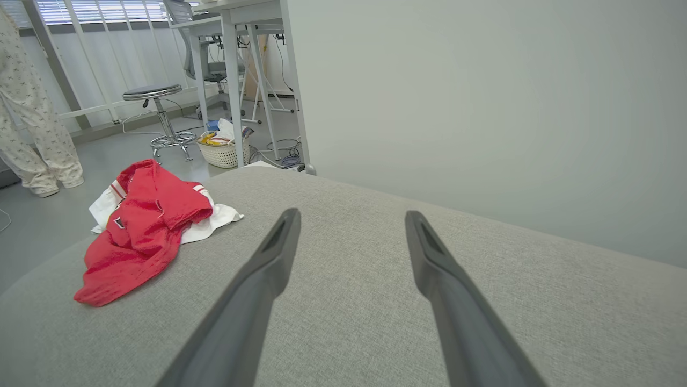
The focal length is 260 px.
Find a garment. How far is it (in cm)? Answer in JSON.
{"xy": [144, 226], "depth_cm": 34.8}
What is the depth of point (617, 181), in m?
0.439
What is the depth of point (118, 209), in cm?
40.5
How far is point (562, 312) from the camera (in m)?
0.244
